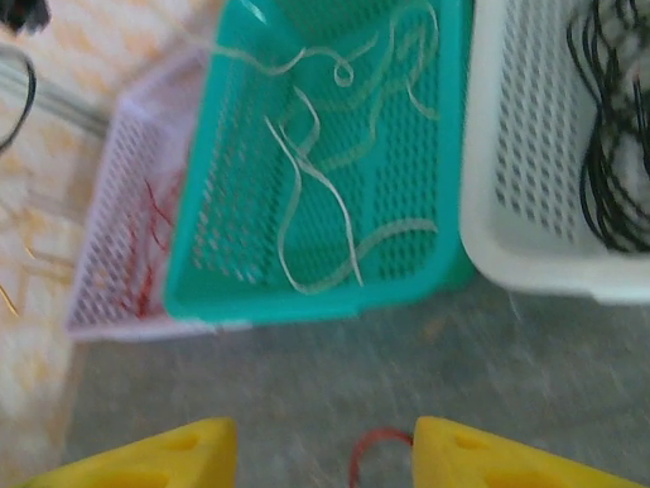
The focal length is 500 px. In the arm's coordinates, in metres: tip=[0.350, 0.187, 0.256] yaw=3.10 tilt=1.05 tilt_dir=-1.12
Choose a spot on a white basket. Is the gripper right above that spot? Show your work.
White basket: pixel (528, 239)
Where the gripper would land: (615, 460)
Gap right in the image ≈ -0.003 m
Gap up in the image ≈ 0.108 m
Image right, in the arm's axes = (cos(yaw), sin(yaw)) = (cos(3.10), sin(3.10)) = (-0.999, 0.042)
Image up, in the arm's axes = (-sin(yaw), cos(yaw)) = (-0.042, -0.999)
Move = gap right × image right + gap up × image up = -0.003 × (-0.999, 0.042) + 0.108 × (-0.042, -0.999) = (-0.002, -0.108) m
Target = tip + move = (0.350, 0.187) + (-0.002, -0.108) = (0.348, 0.079) m
Length of the move = √((-0.002)² + (-0.108)²) = 0.108 m
Lined up (within 0.02 m)? 0.108 ≥ 0.02, so no
